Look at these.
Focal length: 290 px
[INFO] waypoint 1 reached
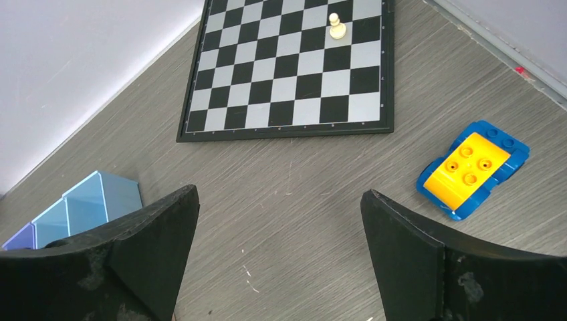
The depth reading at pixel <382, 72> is 33.9 centimetres.
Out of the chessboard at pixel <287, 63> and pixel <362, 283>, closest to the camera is pixel <362, 283>.
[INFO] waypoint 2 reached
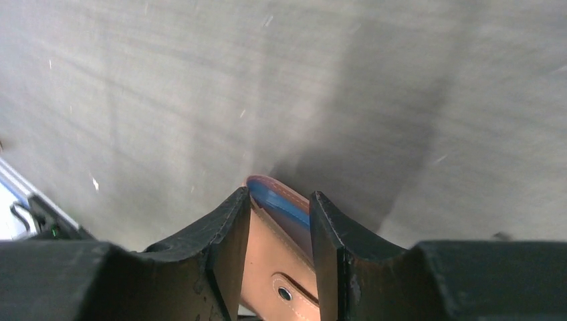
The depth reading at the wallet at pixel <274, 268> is 17.2 centimetres.
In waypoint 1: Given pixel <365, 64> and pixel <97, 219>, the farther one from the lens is pixel <97, 219>.
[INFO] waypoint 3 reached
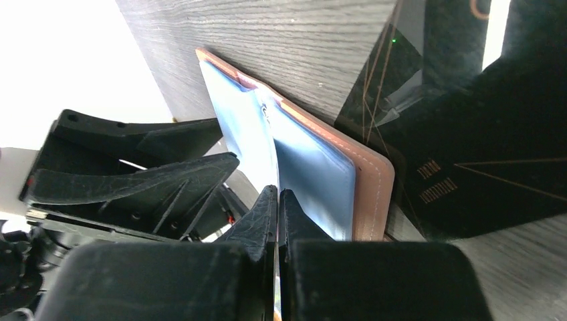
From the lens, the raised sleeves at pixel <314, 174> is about 12.6 centimetres away.
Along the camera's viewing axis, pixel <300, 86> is 11.5 centimetres out.
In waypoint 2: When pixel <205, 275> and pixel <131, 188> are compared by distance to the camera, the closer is pixel <205, 275>.
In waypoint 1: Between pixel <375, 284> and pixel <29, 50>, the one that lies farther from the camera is pixel <29, 50>.
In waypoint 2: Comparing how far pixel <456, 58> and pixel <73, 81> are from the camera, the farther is pixel <73, 81>.
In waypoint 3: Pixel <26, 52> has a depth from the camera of 48.4 centimetres.
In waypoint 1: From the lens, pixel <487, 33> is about 32.5 centimetres away.
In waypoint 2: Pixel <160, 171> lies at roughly 23.9 centimetres from the camera.
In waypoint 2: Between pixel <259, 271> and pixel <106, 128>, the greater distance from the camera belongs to pixel <106, 128>.
